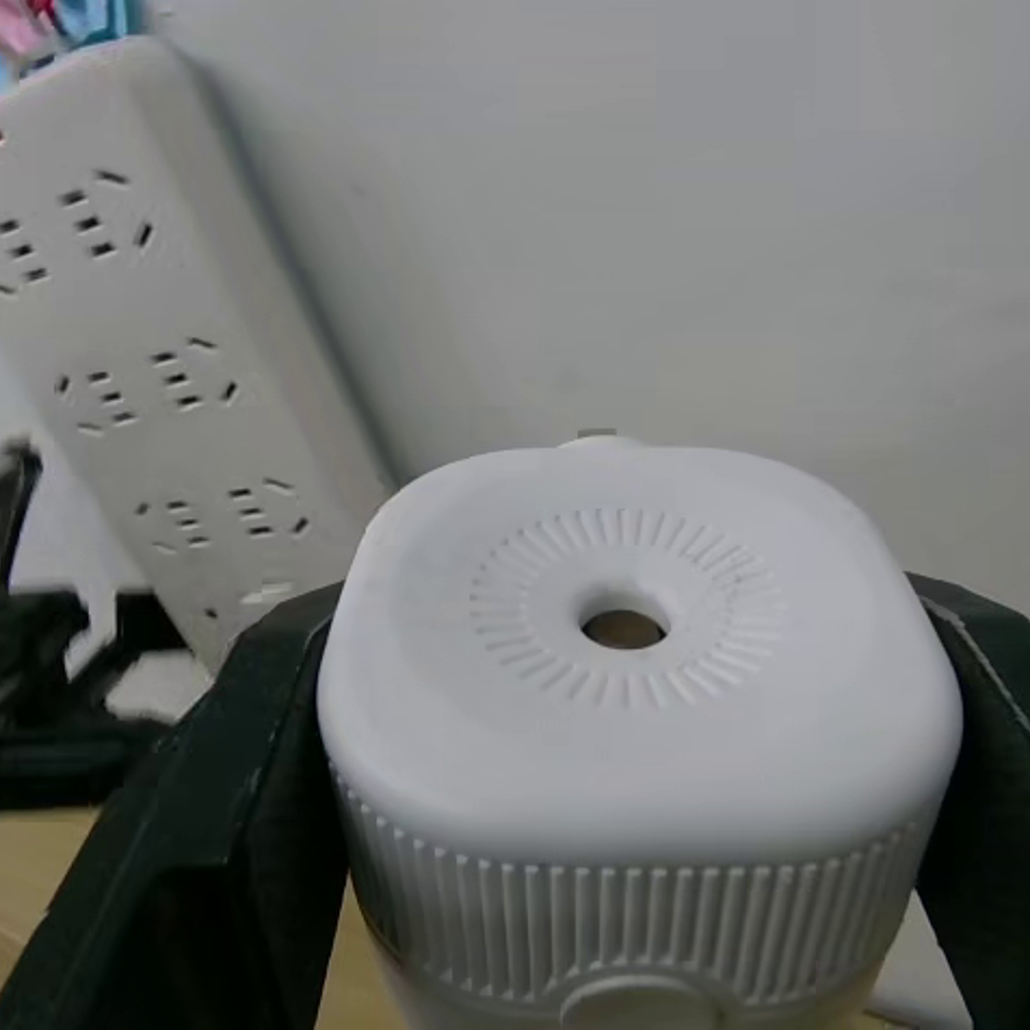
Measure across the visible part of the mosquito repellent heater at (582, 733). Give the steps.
Real size ≈ 5.1 cm
Opposite edges: (321, 733), (961, 733)
Apparent size = 961 - 321 = 640 px
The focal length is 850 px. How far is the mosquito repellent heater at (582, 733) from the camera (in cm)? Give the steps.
Depth = focal length * real size / apparent size = 850 * 5.1 / 640 = 6.8 cm
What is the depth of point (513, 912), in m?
0.062
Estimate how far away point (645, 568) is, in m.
0.084
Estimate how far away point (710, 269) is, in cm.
20.3
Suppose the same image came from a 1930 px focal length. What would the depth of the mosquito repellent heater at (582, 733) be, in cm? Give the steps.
Depth = focal length * real size / apparent size = 1930 * 5.1 / 640 = 15.4 cm
